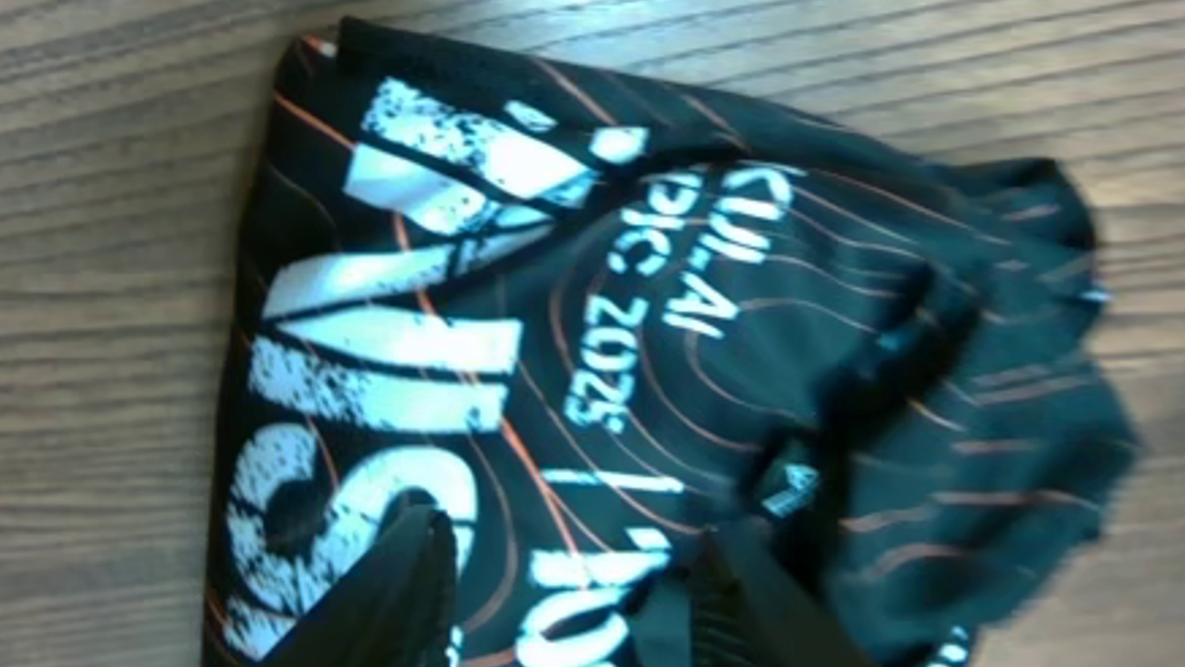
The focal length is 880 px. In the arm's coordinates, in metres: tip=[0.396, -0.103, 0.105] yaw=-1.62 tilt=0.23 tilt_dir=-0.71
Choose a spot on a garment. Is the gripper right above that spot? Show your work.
Garment: at (635, 313)
Spot straight below the gripper: (514, 294)
Offset right in the image ≈ 0.025 m
Offset up in the image ≈ -0.006 m
Image right, in the arm's axes = (cos(yaw), sin(yaw)) = (cos(-1.62), sin(-1.62)) = (-0.049, -0.999)
Image up, in the arm's axes = (-sin(yaw), cos(yaw)) = (0.999, -0.049)
Move = offset right × image right + offset up × image up = 0.025 × (-0.049, -0.999) + (-0.006) × (0.999, -0.049) = (-0.007, -0.025) m
New position = tip + move = (0.396, -0.103) + (-0.007, -0.025) = (0.389, -0.128) m
Length of the move = √((-0.007)² + (-0.025)²) = 0.026 m
Lined up (within 0.02 m)? 0.026 ≥ 0.02, so no
